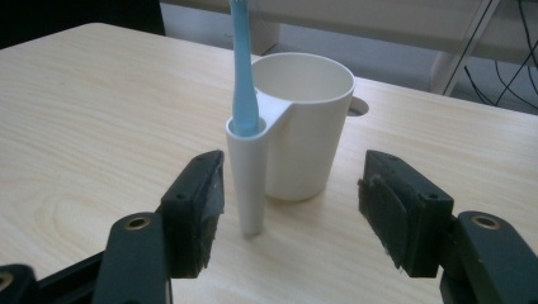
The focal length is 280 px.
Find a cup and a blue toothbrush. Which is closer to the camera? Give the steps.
Cup: pixel (281, 158), depth ≈ 18.9 cm
Blue toothbrush: pixel (245, 113), depth ≈ 12.9 cm
Comparison: 12.9 < 18.9
Closer to the camera: blue toothbrush
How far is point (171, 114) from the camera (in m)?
0.32
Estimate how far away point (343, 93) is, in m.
0.20
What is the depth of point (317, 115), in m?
0.17
